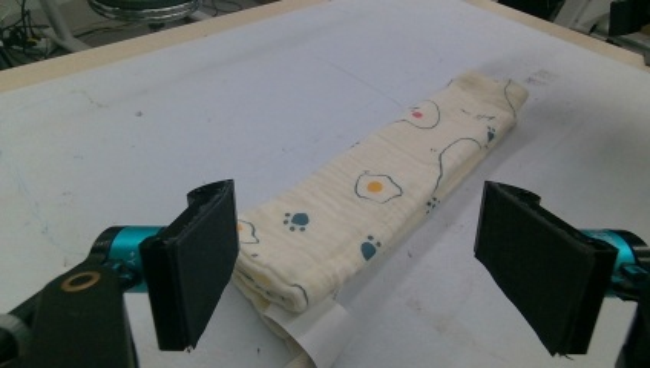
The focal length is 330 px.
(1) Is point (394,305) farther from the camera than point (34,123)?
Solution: Nope.
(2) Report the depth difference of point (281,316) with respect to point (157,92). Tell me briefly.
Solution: Just about -140 mm.
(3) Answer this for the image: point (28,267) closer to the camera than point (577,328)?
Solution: Nope.
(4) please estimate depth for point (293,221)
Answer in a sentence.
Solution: I'd say 192 mm.
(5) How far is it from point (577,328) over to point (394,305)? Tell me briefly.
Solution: Close to 129 mm.
